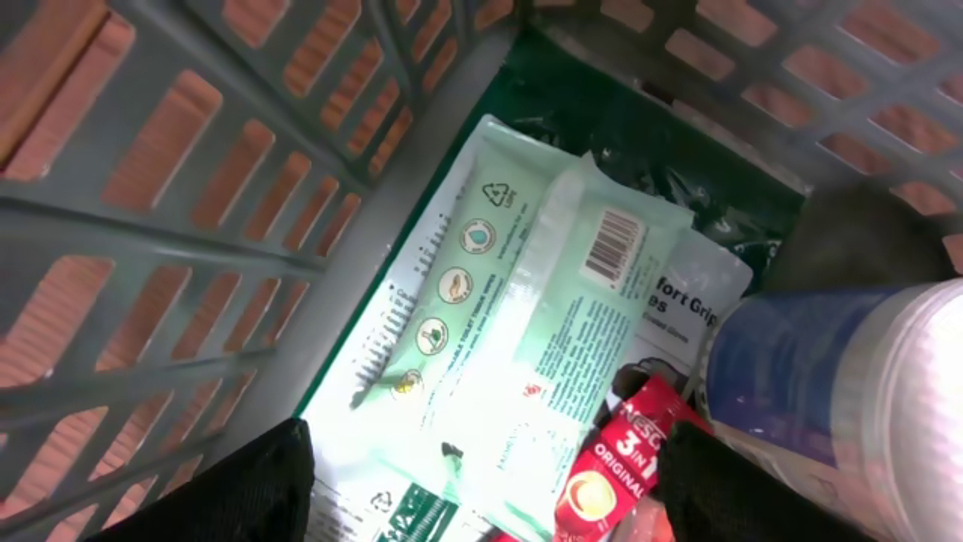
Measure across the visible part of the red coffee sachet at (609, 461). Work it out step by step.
Real span ~ 2.8 cm
Endpoints: (587, 442), (646, 493)
Span in pixels = sqrt((646 - 587)**2 + (493 - 442)**2) = 78 px
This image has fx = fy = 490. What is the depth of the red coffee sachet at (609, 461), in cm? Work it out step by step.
Distance = focal length * real span / span in pixels = 490 * 2.8 / 78 = 17.6 cm
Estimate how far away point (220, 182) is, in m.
0.101
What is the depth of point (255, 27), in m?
0.086
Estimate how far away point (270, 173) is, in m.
0.116
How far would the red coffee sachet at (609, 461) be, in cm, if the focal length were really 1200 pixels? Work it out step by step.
Distance = focal length * real span / span in pixels = 1200 * 2.8 / 78 = 43.1 cm
